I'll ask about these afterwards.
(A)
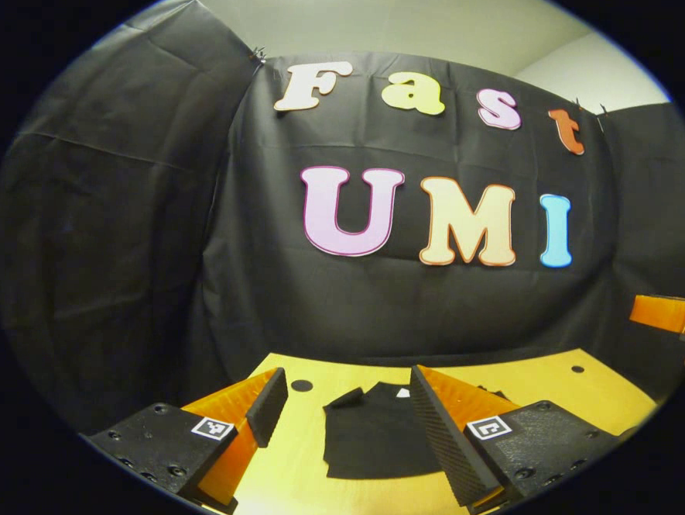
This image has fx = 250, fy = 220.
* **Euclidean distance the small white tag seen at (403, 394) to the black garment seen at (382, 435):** 6 inches
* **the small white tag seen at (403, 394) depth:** 18 inches
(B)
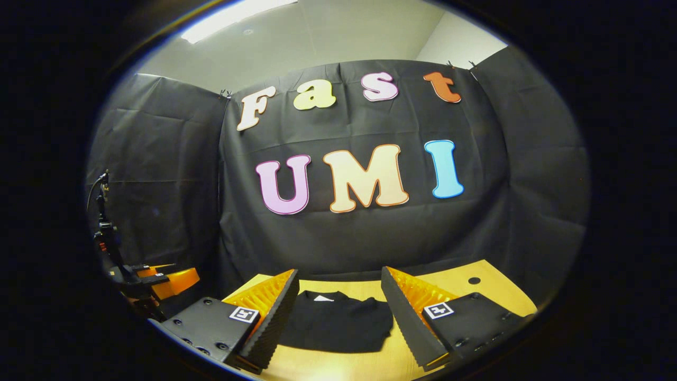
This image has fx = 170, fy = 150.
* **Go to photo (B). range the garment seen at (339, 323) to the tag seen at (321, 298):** 7 inches
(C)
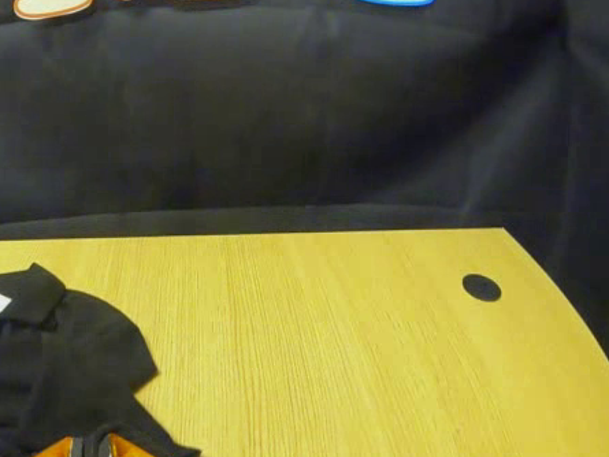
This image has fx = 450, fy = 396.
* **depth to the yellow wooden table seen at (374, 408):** 13 inches
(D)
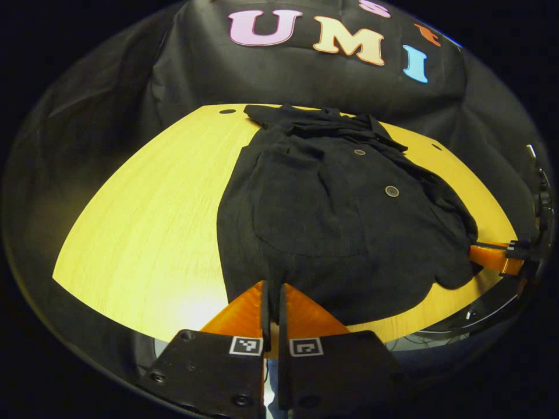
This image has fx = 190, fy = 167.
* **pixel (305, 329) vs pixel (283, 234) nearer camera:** pixel (305, 329)
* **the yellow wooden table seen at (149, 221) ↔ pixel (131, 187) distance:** 4 inches
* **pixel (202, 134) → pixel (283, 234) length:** 12 inches
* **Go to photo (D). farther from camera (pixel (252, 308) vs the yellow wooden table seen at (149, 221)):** the yellow wooden table seen at (149, 221)
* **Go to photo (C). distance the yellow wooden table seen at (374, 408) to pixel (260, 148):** 18 inches
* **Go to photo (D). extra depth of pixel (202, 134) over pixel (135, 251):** 8 inches
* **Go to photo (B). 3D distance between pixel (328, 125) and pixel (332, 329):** 36 inches
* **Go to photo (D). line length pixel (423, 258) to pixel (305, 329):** 6 inches
